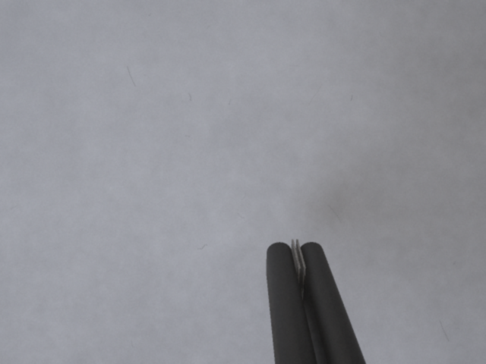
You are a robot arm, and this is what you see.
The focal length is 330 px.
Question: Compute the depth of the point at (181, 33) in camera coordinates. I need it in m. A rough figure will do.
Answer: 0.17 meters

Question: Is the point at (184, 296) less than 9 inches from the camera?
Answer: Yes

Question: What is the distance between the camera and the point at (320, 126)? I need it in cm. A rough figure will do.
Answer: 18 centimeters

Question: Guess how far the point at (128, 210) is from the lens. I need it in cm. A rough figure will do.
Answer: 16 centimeters

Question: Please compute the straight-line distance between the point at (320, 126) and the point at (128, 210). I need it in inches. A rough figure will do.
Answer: 4 inches

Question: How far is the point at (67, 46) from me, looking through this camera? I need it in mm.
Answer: 167 millimeters

